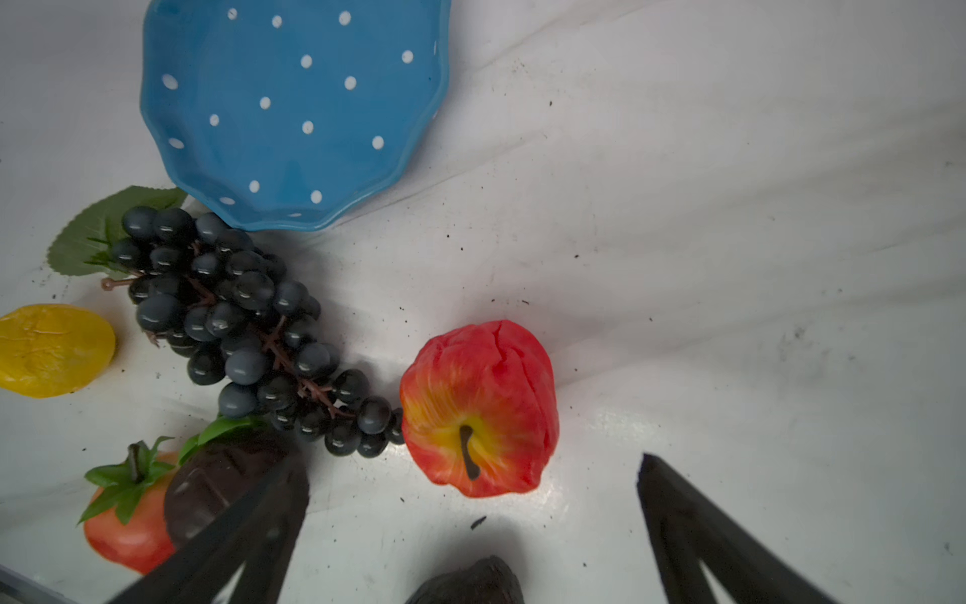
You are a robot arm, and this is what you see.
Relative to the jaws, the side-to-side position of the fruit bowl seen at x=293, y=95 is 111 mm left.
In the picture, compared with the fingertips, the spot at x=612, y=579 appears lower.
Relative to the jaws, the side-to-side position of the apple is 3 mm right.
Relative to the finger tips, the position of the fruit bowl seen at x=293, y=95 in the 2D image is higher.
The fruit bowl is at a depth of 206 mm.
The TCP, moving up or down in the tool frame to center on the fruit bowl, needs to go 95 mm up.
